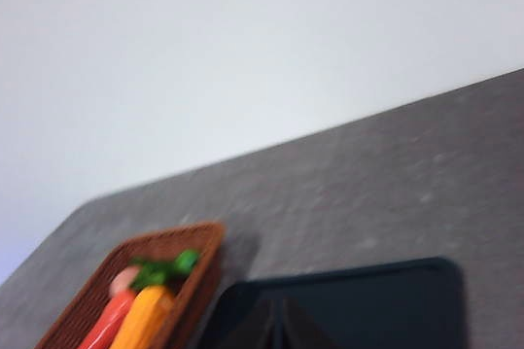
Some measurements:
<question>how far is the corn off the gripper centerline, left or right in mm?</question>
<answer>The left/right displacement of the corn relative to the tool tip is 133 mm to the left.</answer>
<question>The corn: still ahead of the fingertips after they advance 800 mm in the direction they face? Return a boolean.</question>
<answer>False</answer>
